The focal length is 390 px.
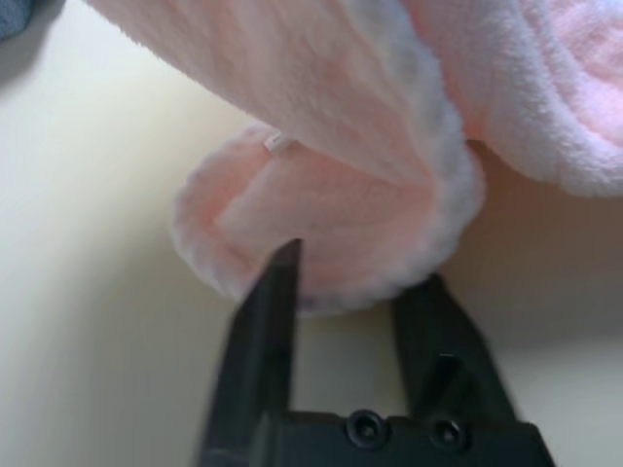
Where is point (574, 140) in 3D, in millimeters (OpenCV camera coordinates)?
(62, -22, 90)

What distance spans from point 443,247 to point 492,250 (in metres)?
0.045

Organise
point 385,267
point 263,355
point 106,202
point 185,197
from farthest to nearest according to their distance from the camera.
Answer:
point 106,202, point 185,197, point 385,267, point 263,355

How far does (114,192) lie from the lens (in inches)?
7.24

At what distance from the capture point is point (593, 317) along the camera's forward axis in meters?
0.114

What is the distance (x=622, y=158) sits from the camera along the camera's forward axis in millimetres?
91

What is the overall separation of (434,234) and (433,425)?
0.154ft

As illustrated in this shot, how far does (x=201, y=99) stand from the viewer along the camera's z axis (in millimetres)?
200

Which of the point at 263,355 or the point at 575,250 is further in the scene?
the point at 575,250

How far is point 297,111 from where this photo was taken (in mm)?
102

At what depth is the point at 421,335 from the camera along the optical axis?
9.1cm

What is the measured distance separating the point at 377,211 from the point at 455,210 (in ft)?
0.091

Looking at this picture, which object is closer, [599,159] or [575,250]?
[599,159]

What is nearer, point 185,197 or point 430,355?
point 430,355

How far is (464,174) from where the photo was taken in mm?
90

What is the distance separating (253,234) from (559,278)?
99 millimetres

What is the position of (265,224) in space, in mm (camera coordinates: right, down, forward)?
(-16, -4, 130)

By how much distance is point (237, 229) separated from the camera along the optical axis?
132 mm

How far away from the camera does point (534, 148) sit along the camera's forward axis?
0.298 ft

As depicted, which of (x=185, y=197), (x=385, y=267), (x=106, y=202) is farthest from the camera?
(x=106, y=202)

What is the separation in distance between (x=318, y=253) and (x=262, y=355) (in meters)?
0.048

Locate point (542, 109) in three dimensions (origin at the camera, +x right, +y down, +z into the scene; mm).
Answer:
(53, -29, 87)

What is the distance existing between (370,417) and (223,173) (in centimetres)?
10.3
